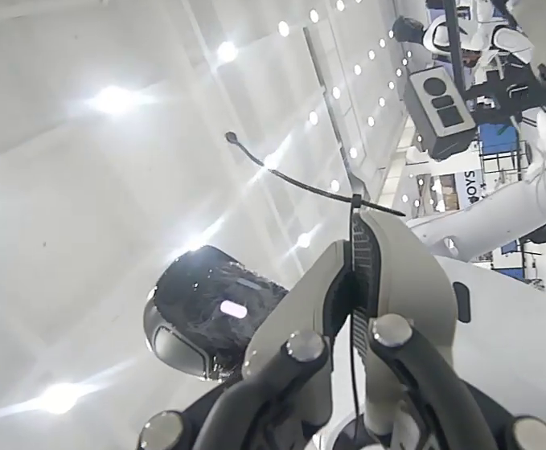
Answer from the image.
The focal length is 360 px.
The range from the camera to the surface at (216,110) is 3.850 m.
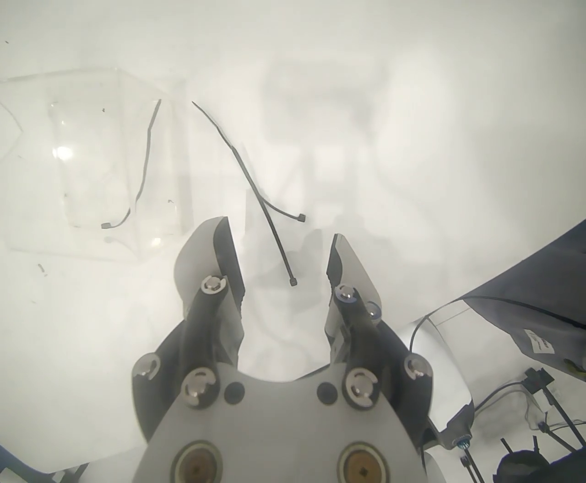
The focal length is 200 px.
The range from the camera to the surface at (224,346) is 0.073 m.
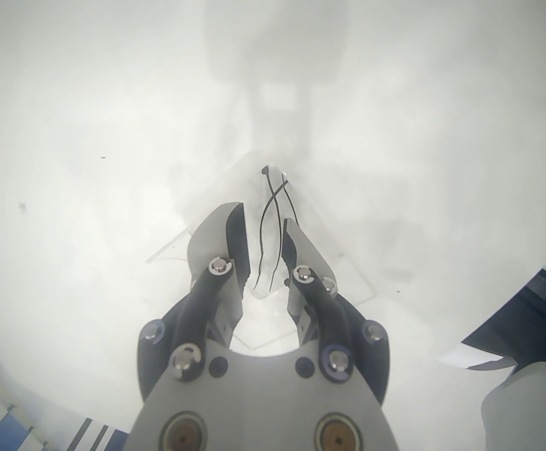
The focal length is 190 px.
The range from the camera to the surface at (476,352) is 0.164 m.
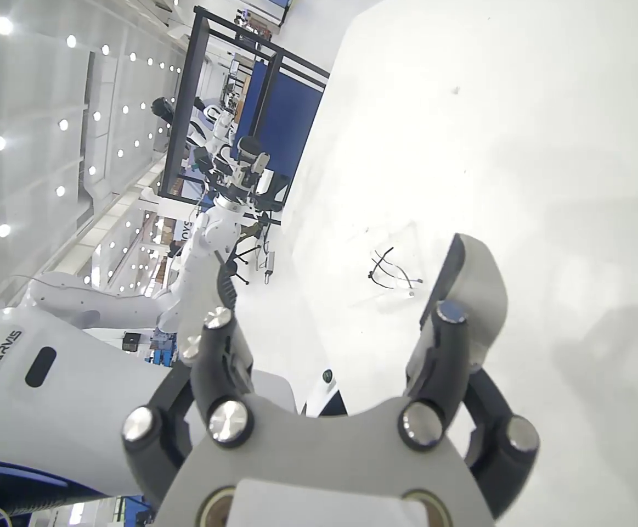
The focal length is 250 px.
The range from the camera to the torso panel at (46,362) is 0.413 m.
